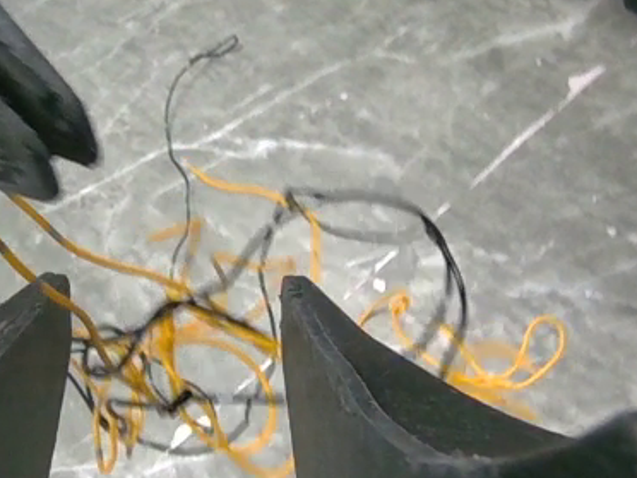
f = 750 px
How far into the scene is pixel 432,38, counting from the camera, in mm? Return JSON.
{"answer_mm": 480}

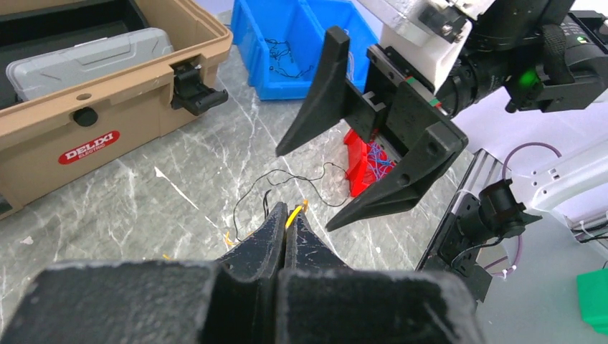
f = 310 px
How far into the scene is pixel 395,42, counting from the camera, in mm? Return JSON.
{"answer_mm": 216}

